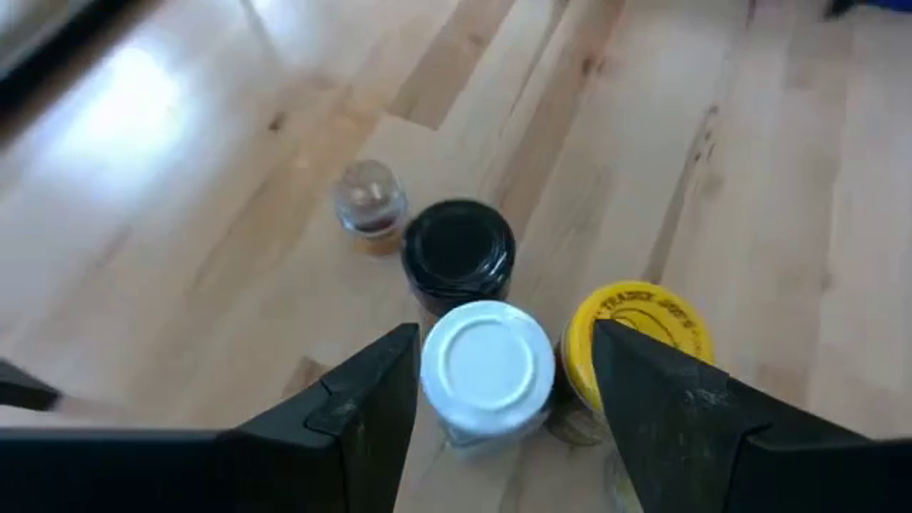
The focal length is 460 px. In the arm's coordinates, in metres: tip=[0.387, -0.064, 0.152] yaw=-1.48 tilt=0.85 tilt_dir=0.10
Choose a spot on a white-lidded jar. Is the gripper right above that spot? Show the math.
White-lidded jar: at (486, 354)
Spot straight below the gripper: (491, 388)
Gap right in the picture ≈ -0.002 m
Gap up in the picture ≈ 0.011 m
Picture right, in the arm's axes = (cos(yaw), sin(yaw)) = (cos(-1.48), sin(-1.48)) = (0.091, -0.996)
Picture up, in the arm's axes = (-sin(yaw), cos(yaw)) = (0.996, 0.091)
Move = gap right · picture right + gap up · picture up = -0.002 · (0.091, -0.996) + 0.011 · (0.996, 0.091) = (0.011, 0.003) m
New position = tip + move = (0.387, -0.064) + (0.011, 0.003) = (0.398, -0.061) m
Distance to move = √(0.011² + 0.003²) = 0.011 m
Lined up (within 0.02 m)? 0.011 < 0.02, so yes
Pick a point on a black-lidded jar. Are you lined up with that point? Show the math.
Black-lidded jar: at (458, 241)
Spot straight below the gripper: (491, 388)
Gap right in the picture ≈ -0.012 m
Gap up in the picture ≈ 0.057 m
Picture right, in the arm's axes = (cos(yaw), sin(yaw)) = (cos(-1.48), sin(-1.48)) = (0.091, -0.996)
Picture up, in the arm's axes = (-sin(yaw), cos(yaw)) = (0.996, 0.091)
Move = gap right · picture right + gap up · picture up = -0.012 · (0.091, -0.996) + 0.057 · (0.996, 0.091) = (0.056, 0.017) m
New position = tip + move = (0.387, -0.064) + (0.056, 0.017) = (0.443, -0.047) m
Distance to move = √(0.056² + 0.017²) = 0.059 m
Lined up (within 0.02 m)? 0.059 ≥ 0.02, so no
